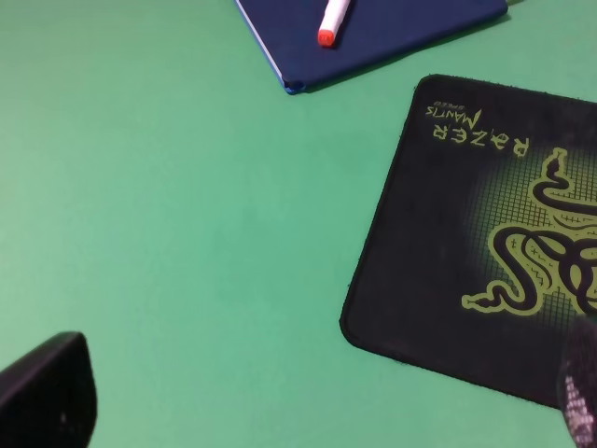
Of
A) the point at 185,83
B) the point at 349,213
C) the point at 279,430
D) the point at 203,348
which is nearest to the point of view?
the point at 279,430

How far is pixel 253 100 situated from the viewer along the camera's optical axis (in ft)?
1.60

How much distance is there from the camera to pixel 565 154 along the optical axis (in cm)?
43.2

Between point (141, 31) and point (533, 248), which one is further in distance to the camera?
point (141, 31)

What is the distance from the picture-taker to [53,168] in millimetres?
465

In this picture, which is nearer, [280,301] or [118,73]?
[280,301]

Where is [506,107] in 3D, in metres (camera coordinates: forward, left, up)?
(0.460, -0.168, 0.091)

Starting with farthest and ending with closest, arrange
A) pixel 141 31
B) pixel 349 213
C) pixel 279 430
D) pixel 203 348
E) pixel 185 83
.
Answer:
pixel 141 31, pixel 185 83, pixel 349 213, pixel 203 348, pixel 279 430

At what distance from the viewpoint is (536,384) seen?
346mm

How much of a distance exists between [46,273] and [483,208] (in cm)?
31.9

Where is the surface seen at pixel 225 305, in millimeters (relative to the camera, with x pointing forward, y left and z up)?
(390, 49, -58)

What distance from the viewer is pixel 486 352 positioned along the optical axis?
358 millimetres

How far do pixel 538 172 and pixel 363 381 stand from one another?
206 millimetres

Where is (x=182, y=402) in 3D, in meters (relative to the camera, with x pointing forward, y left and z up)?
(0.358, 0.072, -0.114)

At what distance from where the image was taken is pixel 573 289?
0.38 meters

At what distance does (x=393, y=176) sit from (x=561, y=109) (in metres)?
0.15

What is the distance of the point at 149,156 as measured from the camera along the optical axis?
0.46 meters

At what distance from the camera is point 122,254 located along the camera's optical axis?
1.369ft

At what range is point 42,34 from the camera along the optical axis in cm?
55.2

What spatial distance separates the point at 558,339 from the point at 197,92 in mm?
342

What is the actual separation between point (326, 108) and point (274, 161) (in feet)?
0.22

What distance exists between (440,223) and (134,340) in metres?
0.23

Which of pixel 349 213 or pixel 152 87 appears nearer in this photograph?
pixel 349 213
